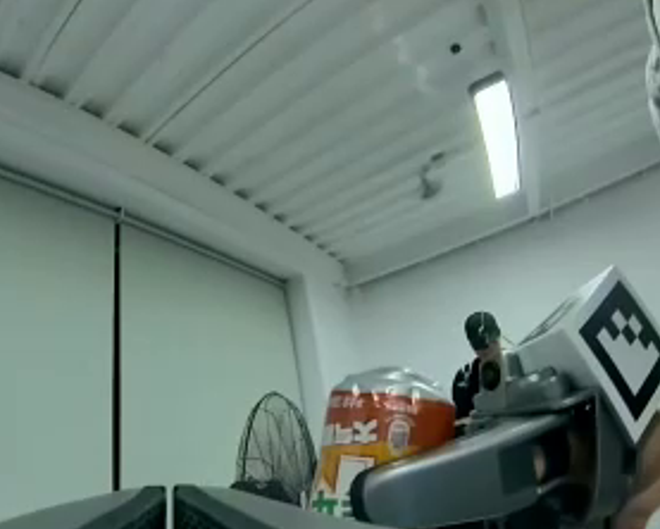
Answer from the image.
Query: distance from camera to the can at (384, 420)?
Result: 0.16 m
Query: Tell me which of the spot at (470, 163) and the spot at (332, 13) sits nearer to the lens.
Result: The spot at (332, 13)
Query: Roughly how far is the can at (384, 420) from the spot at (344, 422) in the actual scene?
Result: 0.02 m
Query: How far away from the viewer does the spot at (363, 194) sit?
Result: 2.89 m
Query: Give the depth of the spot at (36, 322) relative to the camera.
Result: 1.15 m
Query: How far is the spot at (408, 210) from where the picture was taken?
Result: 3.25 m
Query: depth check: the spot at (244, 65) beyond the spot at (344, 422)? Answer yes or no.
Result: Yes
